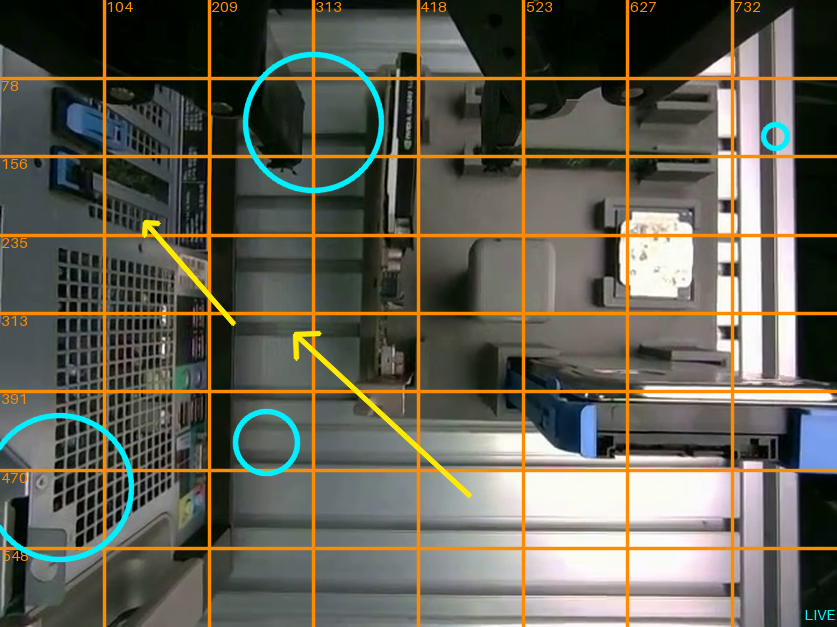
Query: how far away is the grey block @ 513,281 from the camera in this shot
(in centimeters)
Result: 17
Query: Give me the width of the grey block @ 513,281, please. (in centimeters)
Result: 3
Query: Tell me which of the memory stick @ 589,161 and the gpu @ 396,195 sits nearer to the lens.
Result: gpu
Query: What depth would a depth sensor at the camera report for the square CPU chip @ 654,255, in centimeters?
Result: 30
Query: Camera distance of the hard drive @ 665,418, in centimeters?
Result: 16
